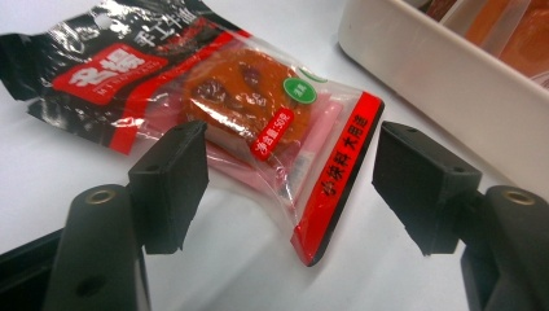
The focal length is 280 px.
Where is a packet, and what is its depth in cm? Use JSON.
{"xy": [145, 66], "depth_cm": 13.1}
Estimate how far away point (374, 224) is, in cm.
12.6
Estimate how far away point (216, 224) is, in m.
0.111
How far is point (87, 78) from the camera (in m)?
0.119
